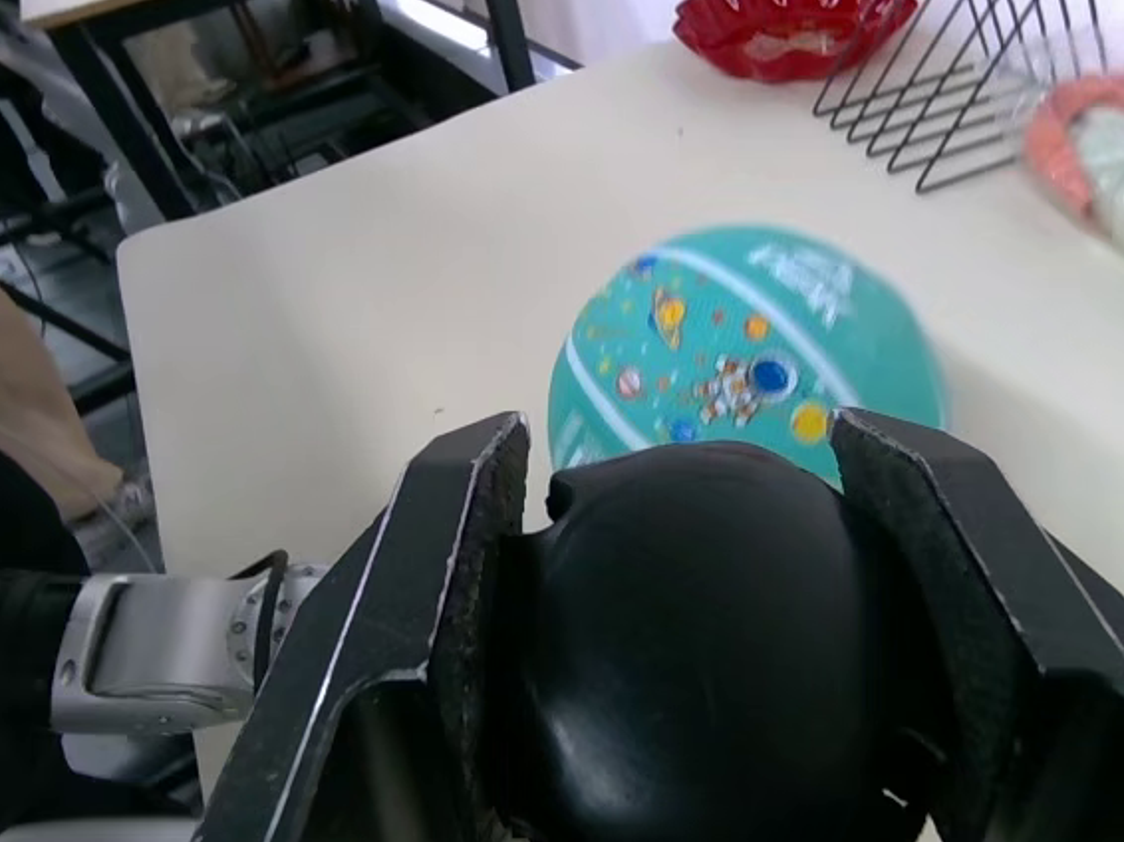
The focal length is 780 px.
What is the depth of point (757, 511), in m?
0.074
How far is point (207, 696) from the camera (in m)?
0.300
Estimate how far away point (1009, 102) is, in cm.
62.5
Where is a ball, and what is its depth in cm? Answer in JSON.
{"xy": [743, 332], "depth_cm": 27.3}
